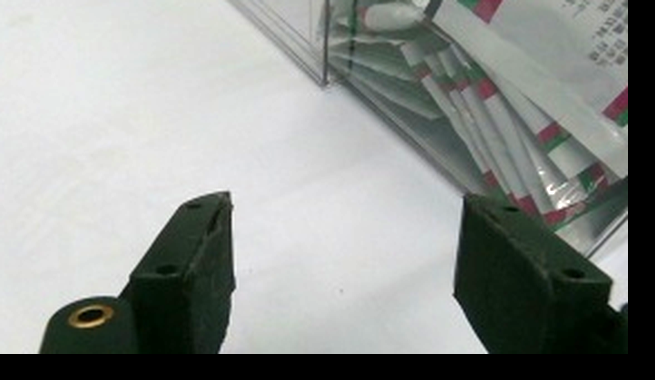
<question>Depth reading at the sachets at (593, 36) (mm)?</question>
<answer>136 mm</answer>
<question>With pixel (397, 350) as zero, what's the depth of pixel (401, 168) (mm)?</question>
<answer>53 mm</answer>
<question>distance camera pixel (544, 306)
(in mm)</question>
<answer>70 mm</answer>
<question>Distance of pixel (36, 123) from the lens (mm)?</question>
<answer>215 mm</answer>
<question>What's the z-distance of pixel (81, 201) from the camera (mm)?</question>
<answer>186 mm</answer>
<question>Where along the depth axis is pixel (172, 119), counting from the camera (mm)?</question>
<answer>220 mm</answer>
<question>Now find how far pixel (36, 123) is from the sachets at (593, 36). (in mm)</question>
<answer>218 mm</answer>
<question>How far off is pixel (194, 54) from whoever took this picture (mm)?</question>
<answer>255 mm</answer>
